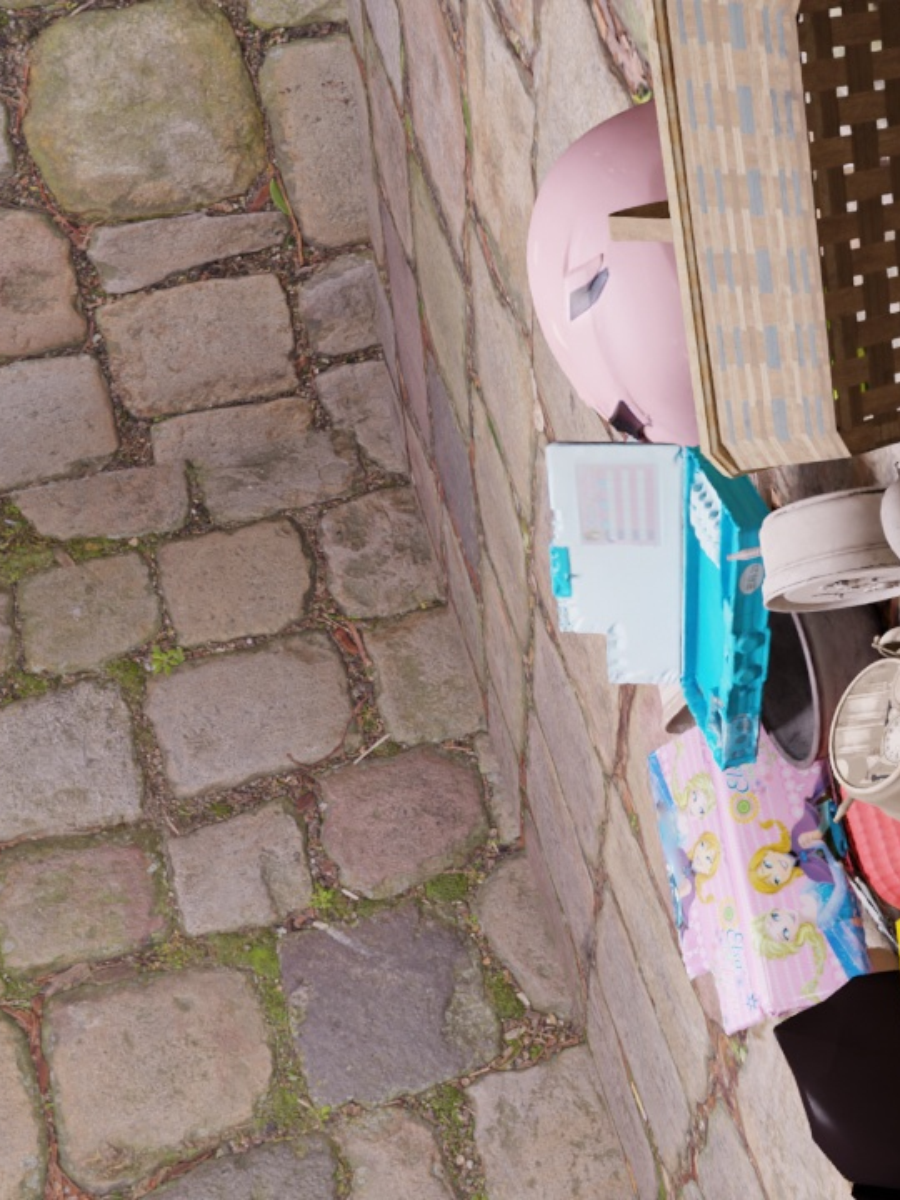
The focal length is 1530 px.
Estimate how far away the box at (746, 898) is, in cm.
108.9
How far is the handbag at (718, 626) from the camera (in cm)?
116.4
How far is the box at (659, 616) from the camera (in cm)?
102.3
